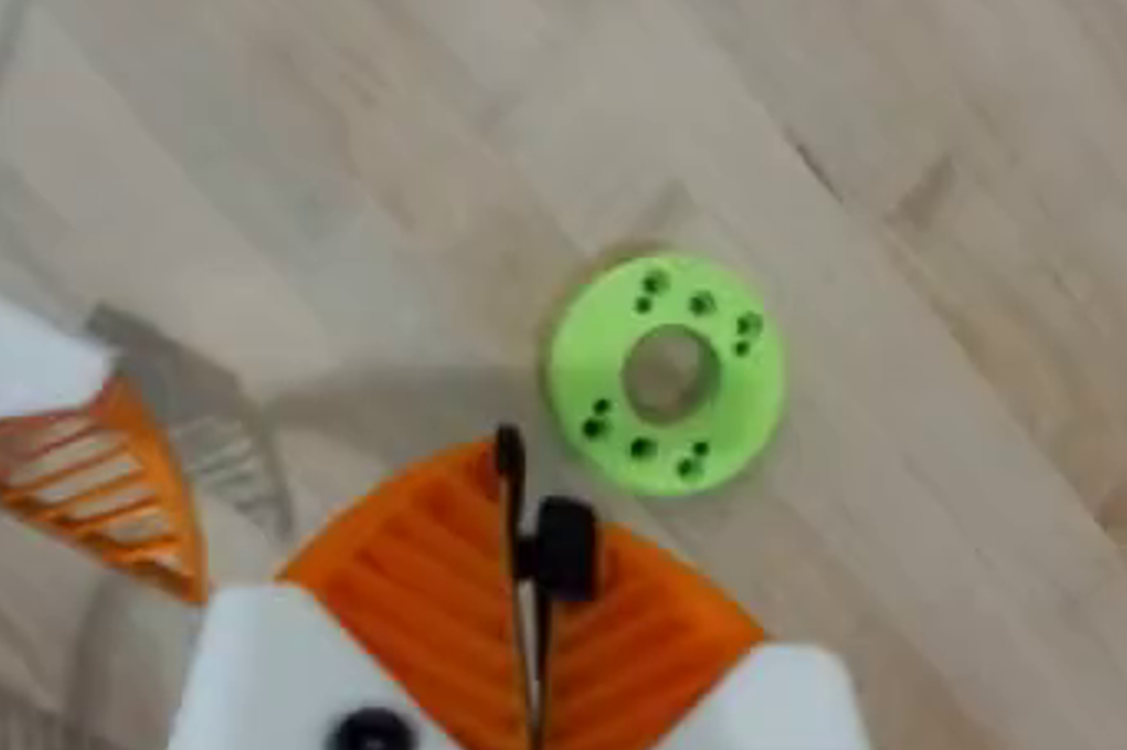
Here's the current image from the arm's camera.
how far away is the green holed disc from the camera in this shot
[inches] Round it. 18 in
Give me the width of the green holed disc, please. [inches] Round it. 3 in
